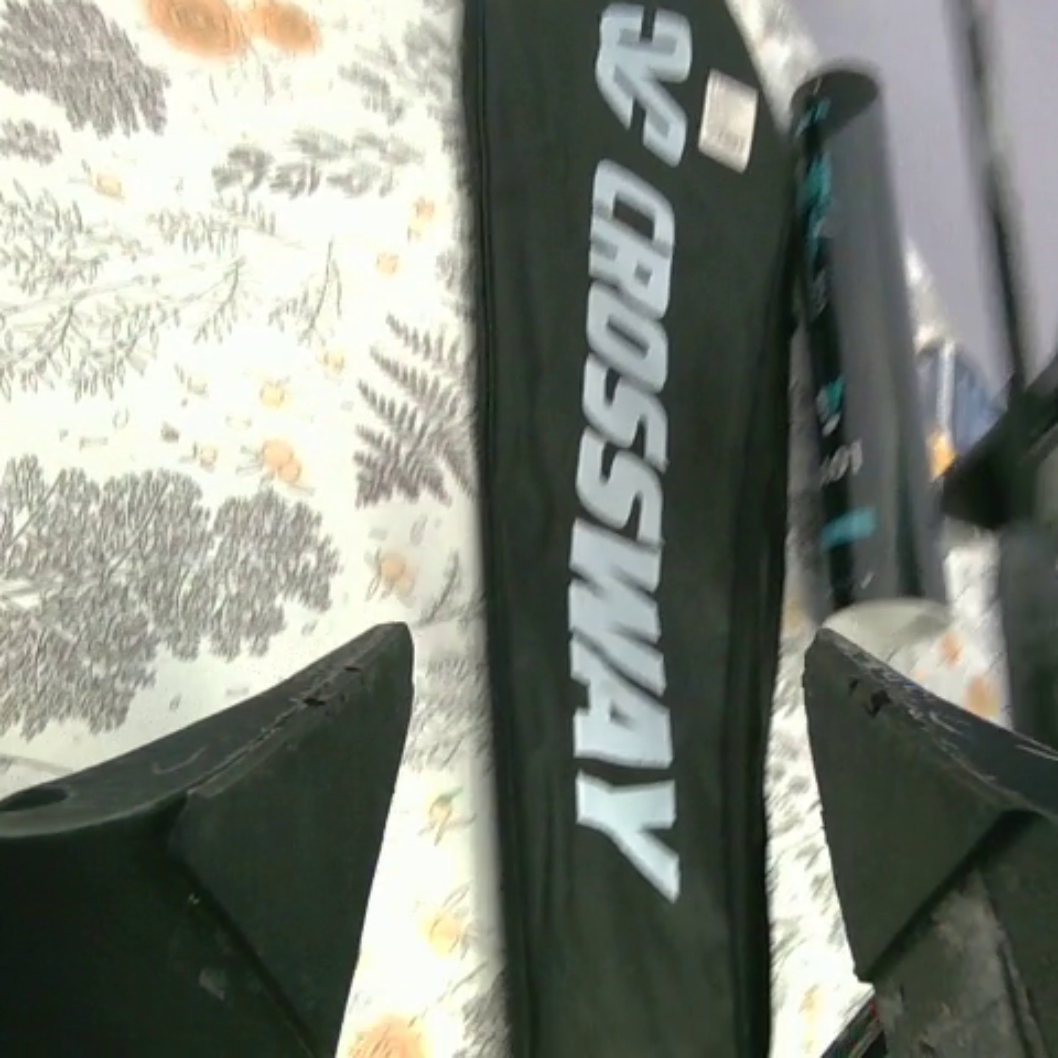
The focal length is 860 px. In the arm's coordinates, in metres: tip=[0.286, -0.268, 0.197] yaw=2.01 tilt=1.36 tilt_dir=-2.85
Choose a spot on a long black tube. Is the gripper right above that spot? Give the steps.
Long black tube: at (878, 497)
Going straight down, the gripper lands at: (286, 788)
Offset right in the image ≈ 0.259 m
Offset up in the image ≈ 0.166 m
Image right, in the arm's axes = (cos(yaw), sin(yaw)) = (cos(2.01), sin(2.01)) = (-0.425, 0.905)
Image up, in the arm's axes = (-sin(yaw), cos(yaw)) = (-0.905, -0.425)
Move = offset right × image right + offset up × image up = 0.259 × (-0.425, 0.905) + 0.166 × (-0.905, -0.425) = (-0.260, 0.164) m
Target = tip + move = (0.286, -0.268) + (-0.260, 0.164) = (0.026, -0.104) m
Length of the move = √((-0.260)² + 0.164²) = 0.307 m
Lined up (within 0.02 m)? 0.307 ≥ 0.02, so no
